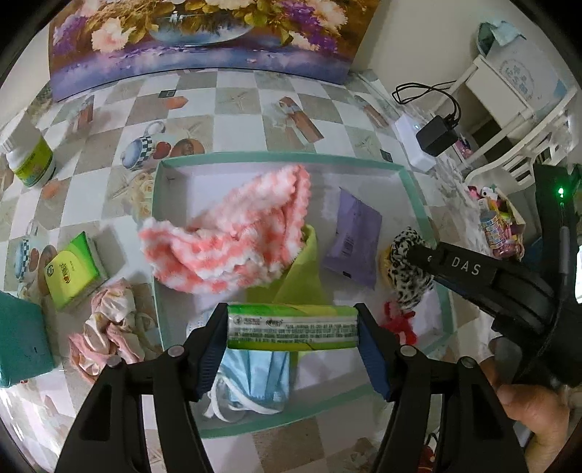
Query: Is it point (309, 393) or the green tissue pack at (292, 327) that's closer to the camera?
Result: The green tissue pack at (292, 327)
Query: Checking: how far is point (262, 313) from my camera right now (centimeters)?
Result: 9.9 centimeters
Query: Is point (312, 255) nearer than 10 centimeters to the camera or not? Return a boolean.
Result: False
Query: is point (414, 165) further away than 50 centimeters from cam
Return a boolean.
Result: False
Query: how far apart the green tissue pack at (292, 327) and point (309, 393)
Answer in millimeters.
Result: 120 millimeters
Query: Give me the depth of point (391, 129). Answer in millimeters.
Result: 340 millimeters
